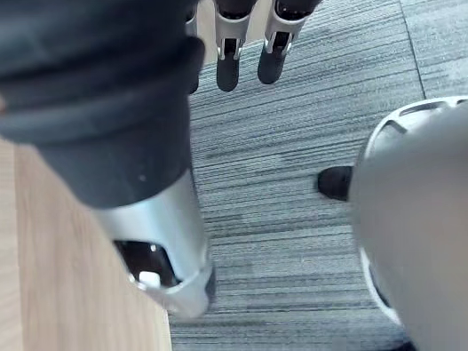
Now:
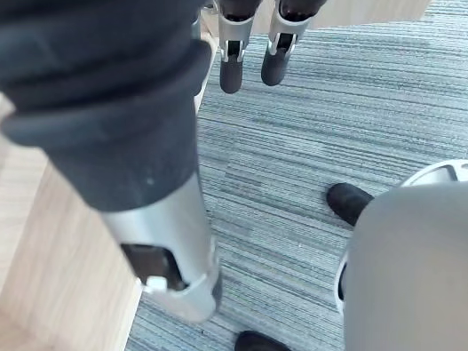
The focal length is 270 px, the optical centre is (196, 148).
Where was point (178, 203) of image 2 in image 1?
on the gripper
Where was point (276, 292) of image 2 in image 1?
[302, 315]
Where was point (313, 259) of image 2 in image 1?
[319, 267]
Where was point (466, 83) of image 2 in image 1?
[375, 51]
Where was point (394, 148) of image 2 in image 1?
[341, 134]
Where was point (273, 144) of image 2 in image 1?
[234, 173]
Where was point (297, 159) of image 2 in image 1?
[263, 178]
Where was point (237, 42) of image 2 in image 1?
on the gripper
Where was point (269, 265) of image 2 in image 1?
[284, 292]
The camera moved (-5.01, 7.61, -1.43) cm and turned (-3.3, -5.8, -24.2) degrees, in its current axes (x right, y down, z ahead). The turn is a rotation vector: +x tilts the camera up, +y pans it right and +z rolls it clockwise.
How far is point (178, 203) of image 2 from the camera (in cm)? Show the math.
In image 1: it moves with the camera, so can't triangulate
Depth by eye ≈ 6.6 cm
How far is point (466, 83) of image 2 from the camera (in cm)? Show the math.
In image 1: (375, 51)
Lens distortion: small
With the camera's turn undone = (375, 51) rotated by (3.3, 5.8, 24.2) degrees = (451, 122)
Shift in y = 122 - 83 = 39 px
Pixels from centre = 122 - 148 = -26 px
Depth = (focal length × move down - pixels from centre × move ahead) / shift = (270 × 7.61 - (-26) × (-1.43)) / 39 = (2054.7 - 37.18) / 39 = 2017.52 / 39 = 51.7 cm
